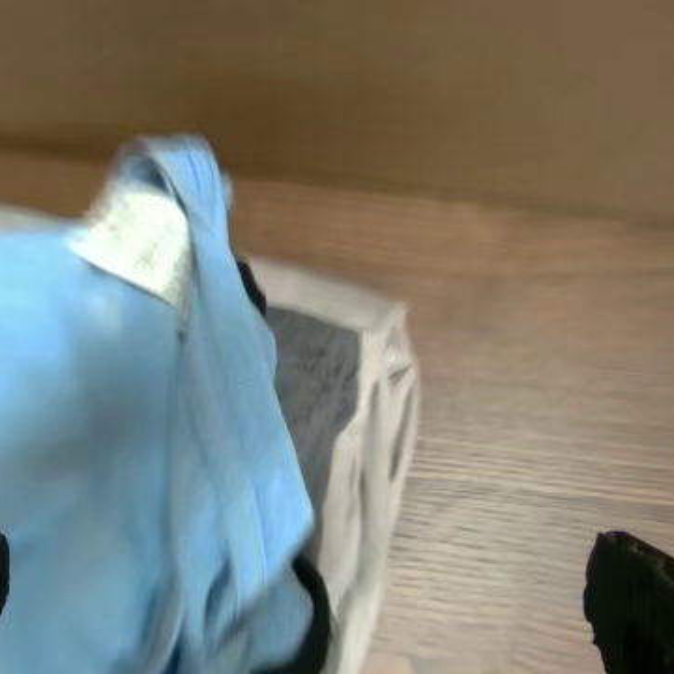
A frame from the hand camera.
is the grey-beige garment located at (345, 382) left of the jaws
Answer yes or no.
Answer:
No.
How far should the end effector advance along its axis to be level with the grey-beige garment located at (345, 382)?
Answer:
15.6 cm.
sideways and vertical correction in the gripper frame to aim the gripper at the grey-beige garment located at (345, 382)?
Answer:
Right: 2.0 cm, down: 6.0 cm.
